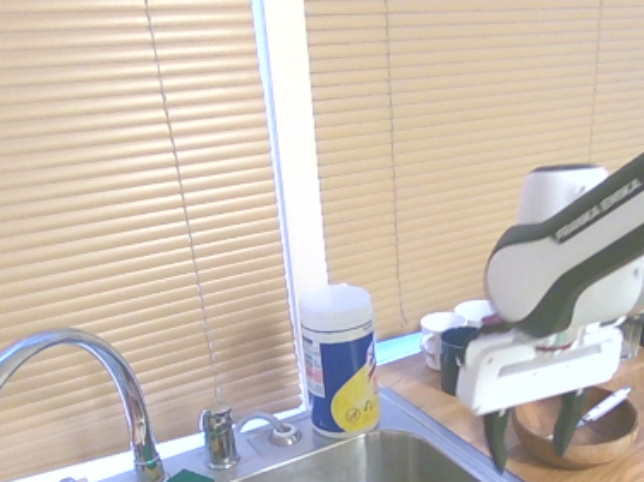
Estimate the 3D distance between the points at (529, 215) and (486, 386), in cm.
18.2
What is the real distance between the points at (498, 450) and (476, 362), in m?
0.13
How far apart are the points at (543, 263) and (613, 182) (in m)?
0.09
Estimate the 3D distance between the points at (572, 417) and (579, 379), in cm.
5.5
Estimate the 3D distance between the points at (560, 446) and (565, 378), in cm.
10.7
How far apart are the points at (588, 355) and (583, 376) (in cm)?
2.4
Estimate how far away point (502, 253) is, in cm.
57.0
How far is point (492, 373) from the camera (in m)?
0.70
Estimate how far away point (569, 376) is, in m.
0.75
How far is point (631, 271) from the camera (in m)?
0.57
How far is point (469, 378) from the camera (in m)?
0.70
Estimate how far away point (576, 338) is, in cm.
69.8
